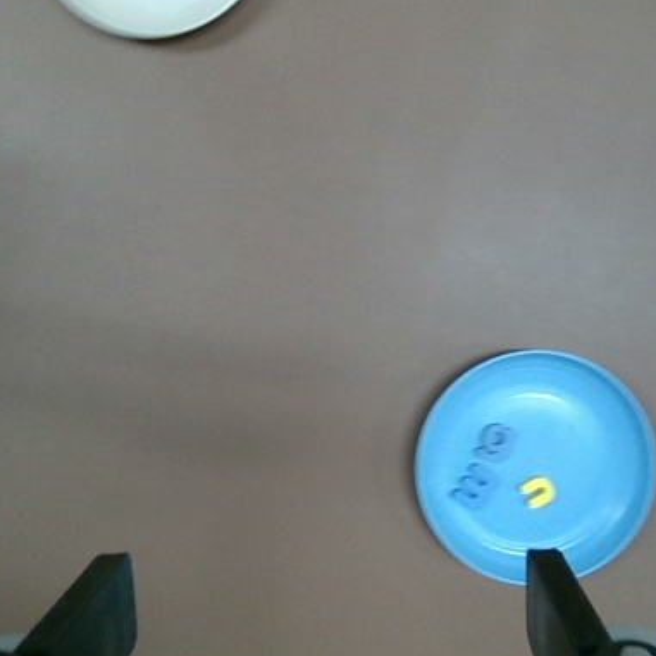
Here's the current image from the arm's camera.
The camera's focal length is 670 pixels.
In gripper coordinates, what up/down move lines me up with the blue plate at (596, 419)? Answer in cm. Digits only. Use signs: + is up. -7.2
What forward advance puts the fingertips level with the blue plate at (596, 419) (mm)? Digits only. 390
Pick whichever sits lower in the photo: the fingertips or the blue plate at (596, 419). the fingertips
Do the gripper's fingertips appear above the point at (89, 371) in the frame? no
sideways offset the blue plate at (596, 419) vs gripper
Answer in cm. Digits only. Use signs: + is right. 20.1
